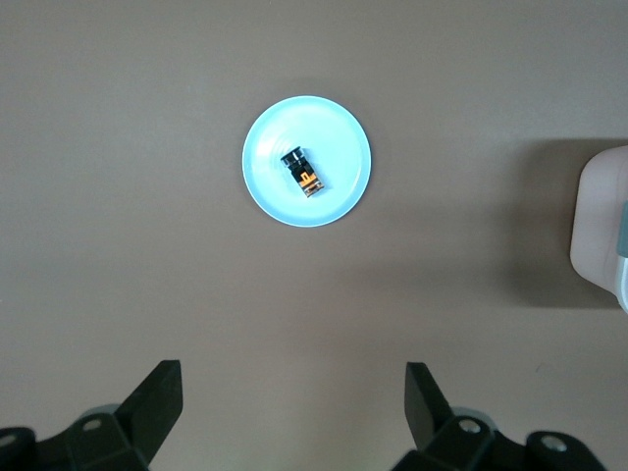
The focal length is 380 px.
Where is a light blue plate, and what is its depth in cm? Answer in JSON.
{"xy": [315, 123], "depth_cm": 54.5}
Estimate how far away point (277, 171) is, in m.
0.559
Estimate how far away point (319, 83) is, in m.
0.544
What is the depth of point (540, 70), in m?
0.535
